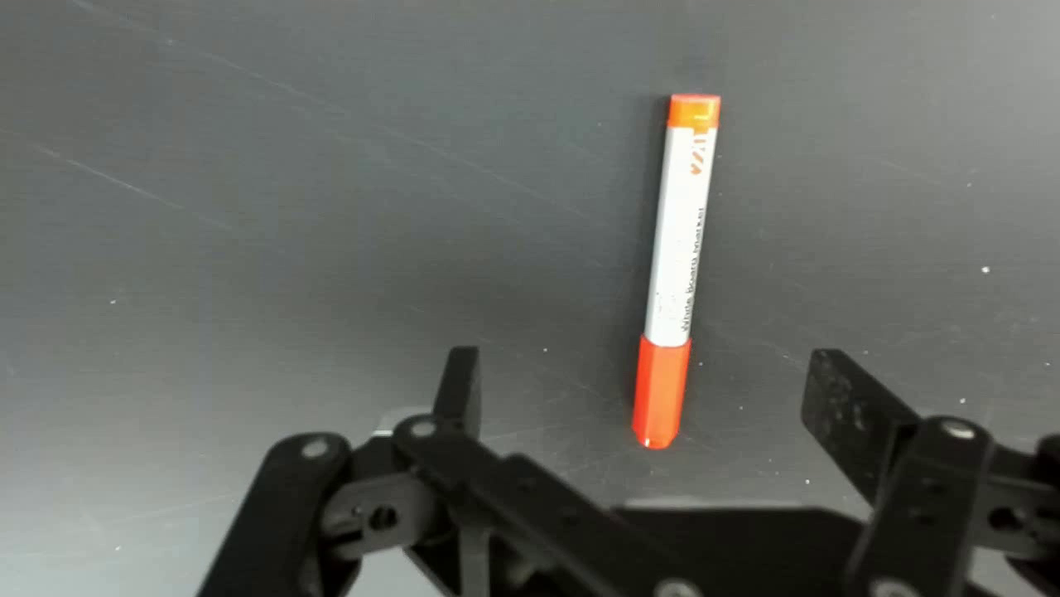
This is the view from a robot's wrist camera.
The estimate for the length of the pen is 0.140 metres.
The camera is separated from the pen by 0.219 metres.
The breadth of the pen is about 0.017 metres.
